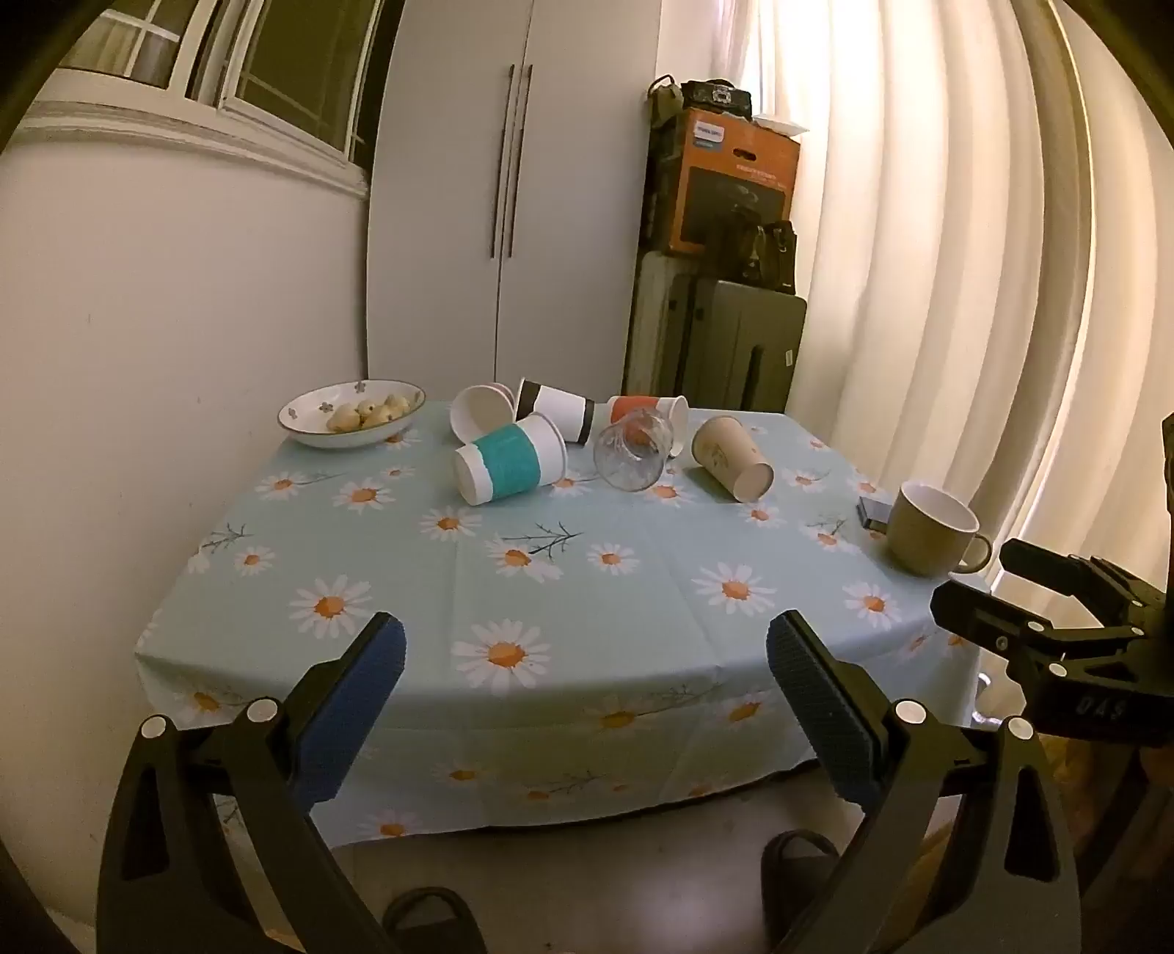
**To line the tan paper cup seen at [727, 452] up vertically with the teal-banded cup seen at [515, 459] in the picture, must the tan paper cup seen at [727, 452] slide to the right?**
No

**A tight bounding box around the tan mug seen at [931, 531] must grow to also include the teal-banded cup seen at [515, 459]. Which side edge has to be pushed outward, the right or left one?**
Left

**From the camera's perspective, is 'to the right of the tan mug seen at [931, 531]' a wrong description of where the tan paper cup seen at [727, 452] is?**
Yes

